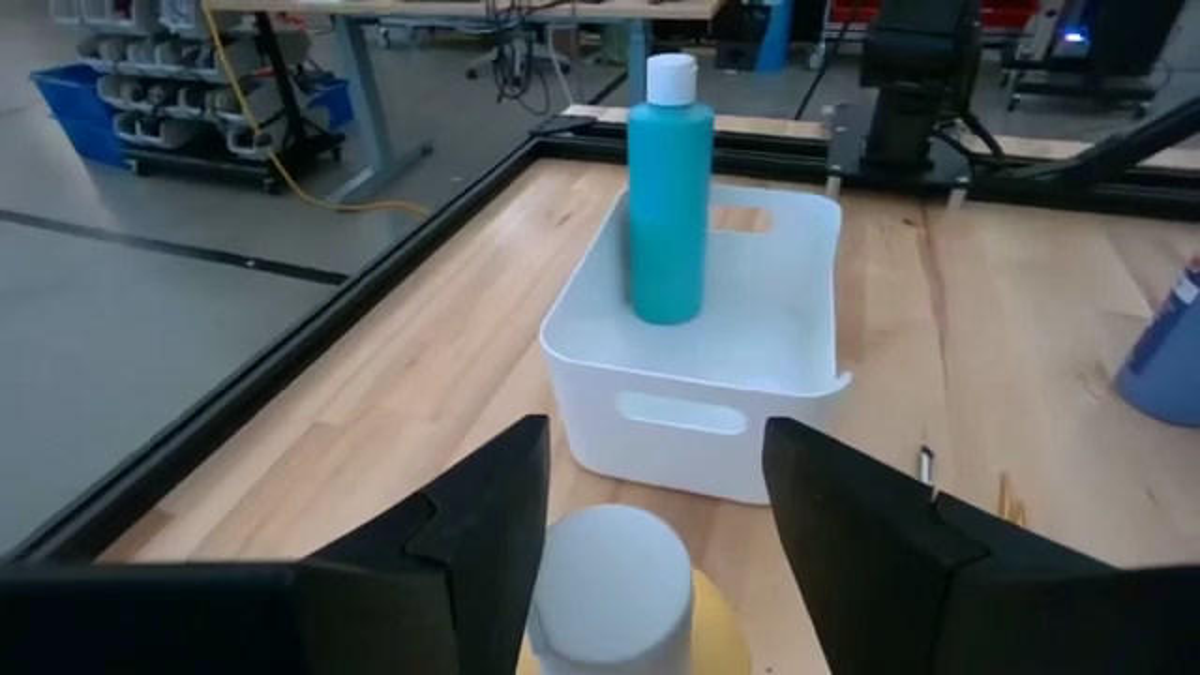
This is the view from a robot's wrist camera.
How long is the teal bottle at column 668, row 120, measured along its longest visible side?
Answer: 6 inches
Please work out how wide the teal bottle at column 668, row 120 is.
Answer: 2 inches
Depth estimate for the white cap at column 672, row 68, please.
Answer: 13 inches
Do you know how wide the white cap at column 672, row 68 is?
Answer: 1 inch
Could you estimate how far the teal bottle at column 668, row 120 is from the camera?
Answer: 13 inches
